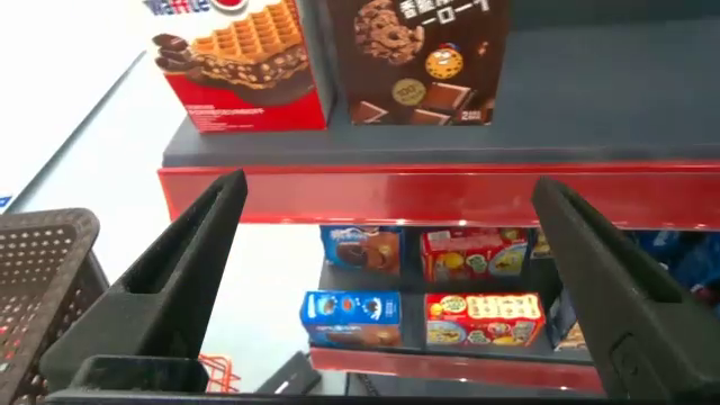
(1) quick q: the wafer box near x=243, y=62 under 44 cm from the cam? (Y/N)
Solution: Y
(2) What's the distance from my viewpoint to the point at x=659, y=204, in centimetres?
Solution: about 20.5 cm
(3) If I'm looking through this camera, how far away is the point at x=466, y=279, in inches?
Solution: about 22.1 in
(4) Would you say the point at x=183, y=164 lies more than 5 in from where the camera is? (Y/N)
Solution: Y
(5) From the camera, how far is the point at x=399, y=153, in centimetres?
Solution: about 22.1 cm
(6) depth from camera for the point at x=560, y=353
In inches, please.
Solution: about 19.0 in
